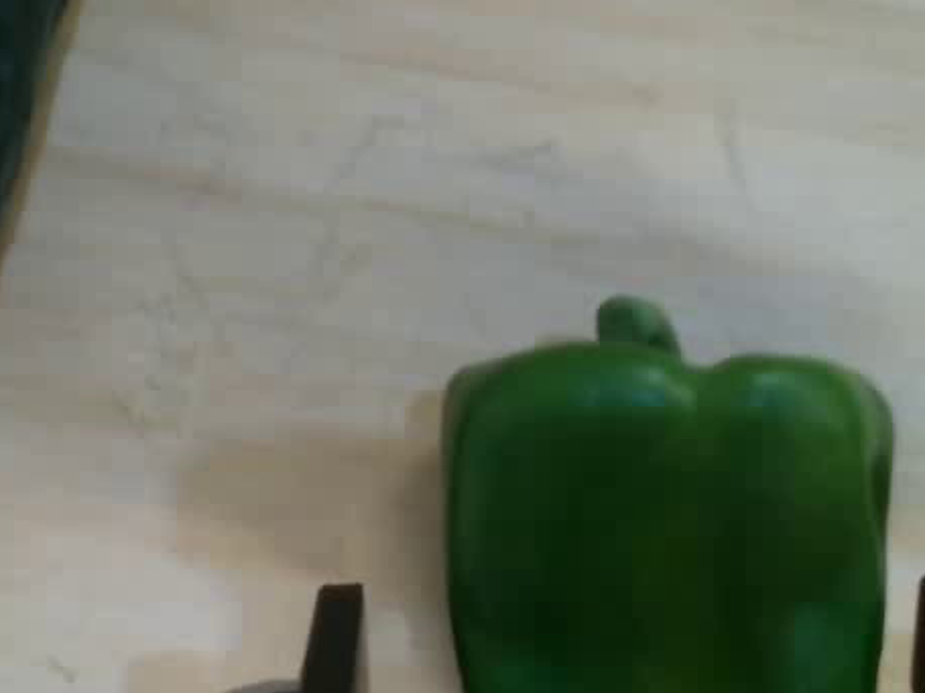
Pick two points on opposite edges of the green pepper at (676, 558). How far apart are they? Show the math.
True size ≈ 5.8 cm
Edge pixels: (448, 558), (883, 558)
Apparent size = 883 − 448 = 435 px
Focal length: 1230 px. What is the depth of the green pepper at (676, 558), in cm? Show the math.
Depth = focal length × true size ÷ apparent size = 1230 × 5.8 ÷ 435 = 16.4 cm
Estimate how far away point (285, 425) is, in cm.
22.7
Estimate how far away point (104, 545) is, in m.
0.229
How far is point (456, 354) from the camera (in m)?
0.225
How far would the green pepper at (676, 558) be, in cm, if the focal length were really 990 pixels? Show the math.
Depth = focal length × true size ÷ apparent size = 990 × 5.8 ÷ 435 = 13.2 cm
